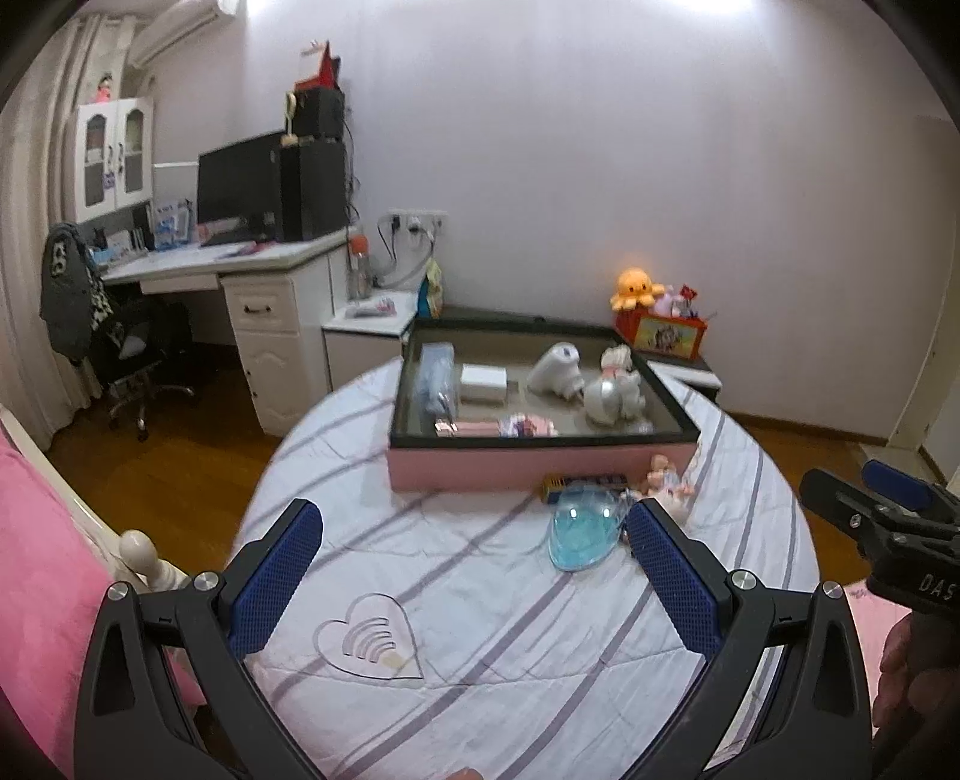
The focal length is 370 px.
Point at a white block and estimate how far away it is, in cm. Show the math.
Location: (483, 383)
Endpoints: (482, 402), (485, 365)
Apparent size = √((485 − 482)² + (402 − 365)²) = 37 px
Real size ≈ 4.3 cm
Depth = focal length × real size / apparent size = 370 × 4.3 / 37 = 43.0 cm
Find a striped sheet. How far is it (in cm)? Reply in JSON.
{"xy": [480, 600], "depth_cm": 21.8}
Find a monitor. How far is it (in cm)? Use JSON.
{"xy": [240, 186], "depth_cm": 115.7}
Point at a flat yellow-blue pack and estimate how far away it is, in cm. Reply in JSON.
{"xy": [553, 489], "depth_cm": 29.0}
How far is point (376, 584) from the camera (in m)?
0.221
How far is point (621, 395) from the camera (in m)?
0.373
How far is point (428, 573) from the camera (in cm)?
23.3
